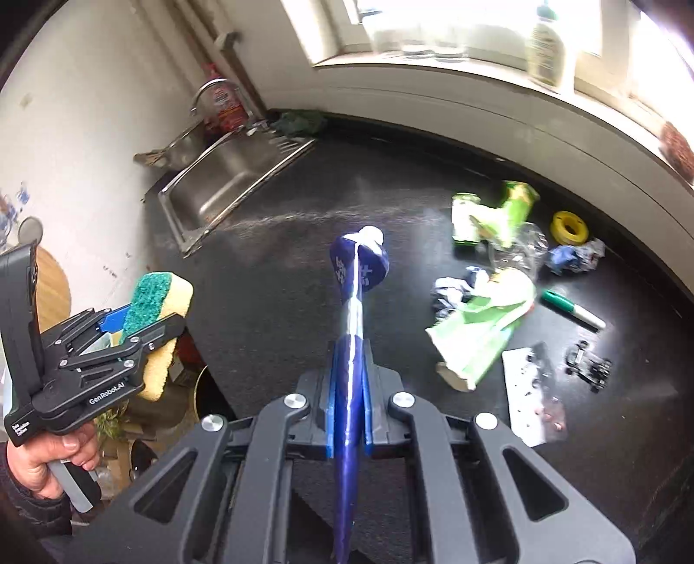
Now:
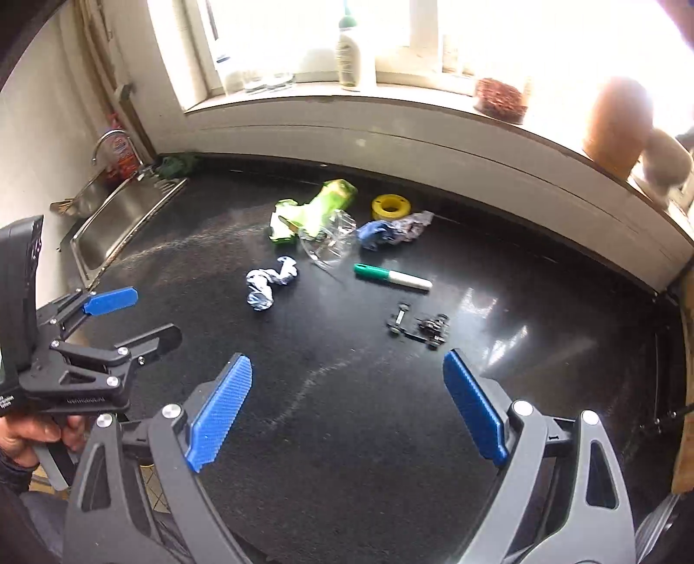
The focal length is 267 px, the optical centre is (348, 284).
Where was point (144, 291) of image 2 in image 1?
[272, 271]
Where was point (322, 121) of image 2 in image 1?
[509, 112]
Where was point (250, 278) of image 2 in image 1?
[440, 289]
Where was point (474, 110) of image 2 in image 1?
[660, 154]
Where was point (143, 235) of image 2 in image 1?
[261, 198]
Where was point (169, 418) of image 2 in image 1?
on the gripper
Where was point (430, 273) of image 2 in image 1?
[600, 311]
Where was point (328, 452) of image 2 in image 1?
hidden
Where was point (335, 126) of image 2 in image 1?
[523, 122]
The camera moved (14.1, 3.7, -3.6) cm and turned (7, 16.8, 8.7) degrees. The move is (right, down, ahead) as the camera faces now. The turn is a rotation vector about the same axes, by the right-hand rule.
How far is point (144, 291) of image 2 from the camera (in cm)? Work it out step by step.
In image 1: (272, 271)
Lens distortion: too large to triangulate
Depth ≈ 37.4 cm
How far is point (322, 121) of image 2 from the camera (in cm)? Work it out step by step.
In image 1: (509, 112)
Lens distortion: too large to triangulate
Depth ≈ 37.4 cm
